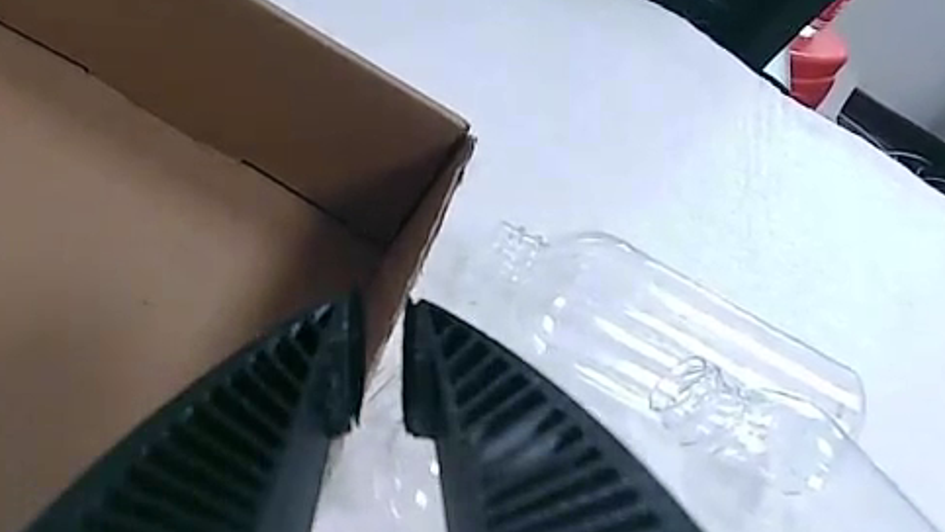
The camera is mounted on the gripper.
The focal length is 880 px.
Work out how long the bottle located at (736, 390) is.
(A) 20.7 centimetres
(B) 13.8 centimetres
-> B
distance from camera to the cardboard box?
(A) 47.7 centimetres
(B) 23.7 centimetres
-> B
